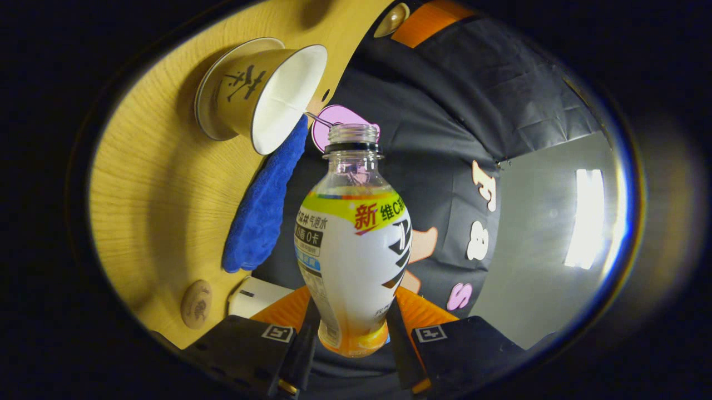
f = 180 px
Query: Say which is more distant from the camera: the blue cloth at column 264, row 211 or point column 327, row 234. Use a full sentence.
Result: For the blue cloth at column 264, row 211 versus point column 327, row 234, the deeper object is the blue cloth at column 264, row 211.
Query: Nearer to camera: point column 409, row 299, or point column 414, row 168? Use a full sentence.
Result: Of point column 414, row 168 and point column 409, row 299, the one nearer the lens is point column 409, row 299.
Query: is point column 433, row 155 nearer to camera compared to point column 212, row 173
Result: no
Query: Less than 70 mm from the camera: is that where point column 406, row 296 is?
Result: no
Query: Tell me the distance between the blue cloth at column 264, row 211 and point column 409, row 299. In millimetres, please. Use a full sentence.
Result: Between the blue cloth at column 264, row 211 and point column 409, row 299, the distance is 513 mm.
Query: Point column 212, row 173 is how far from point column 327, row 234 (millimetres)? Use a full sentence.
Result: Measured in 3D, the distance from point column 327, row 234 to point column 212, row 173 is 258 mm.
